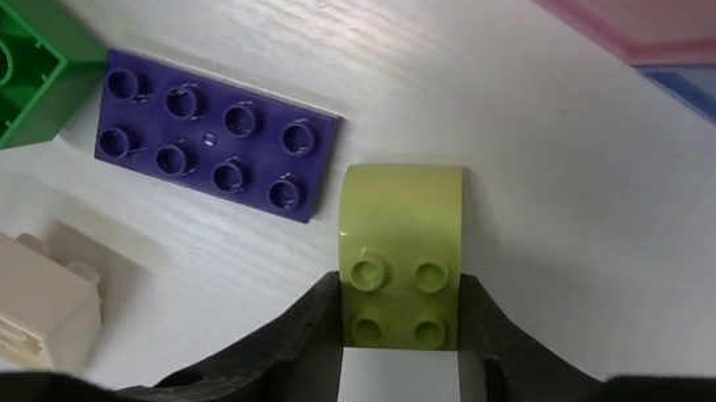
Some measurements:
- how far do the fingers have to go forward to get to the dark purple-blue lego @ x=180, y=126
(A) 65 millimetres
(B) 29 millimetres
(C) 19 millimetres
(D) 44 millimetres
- B
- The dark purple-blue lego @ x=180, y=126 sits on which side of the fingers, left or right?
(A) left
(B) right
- A
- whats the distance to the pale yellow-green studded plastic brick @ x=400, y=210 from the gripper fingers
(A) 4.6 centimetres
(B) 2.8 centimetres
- B
